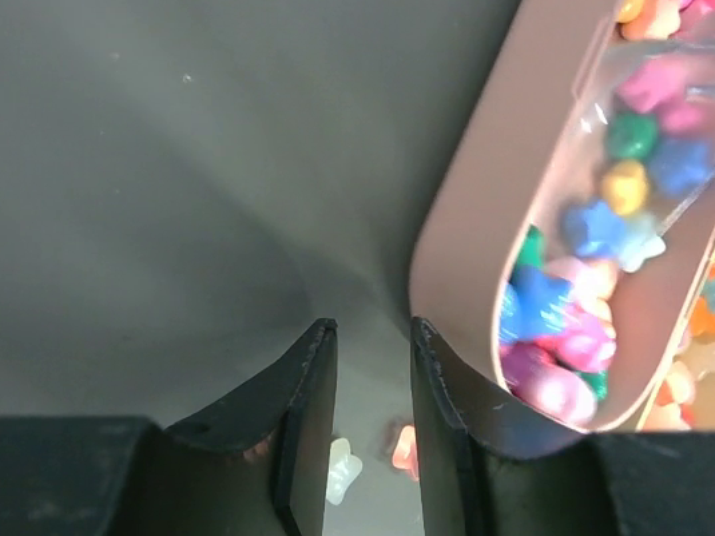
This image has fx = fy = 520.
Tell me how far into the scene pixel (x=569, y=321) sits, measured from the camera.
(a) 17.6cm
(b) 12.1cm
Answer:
a
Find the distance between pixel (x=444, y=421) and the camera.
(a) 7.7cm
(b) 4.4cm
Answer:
a
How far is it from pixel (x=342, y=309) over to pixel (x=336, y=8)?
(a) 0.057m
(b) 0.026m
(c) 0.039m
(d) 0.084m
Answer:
d
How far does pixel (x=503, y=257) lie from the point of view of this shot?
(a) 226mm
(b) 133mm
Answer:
b
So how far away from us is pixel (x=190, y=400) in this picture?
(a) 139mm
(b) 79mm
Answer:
a
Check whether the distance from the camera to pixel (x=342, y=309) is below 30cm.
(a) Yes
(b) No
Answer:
a
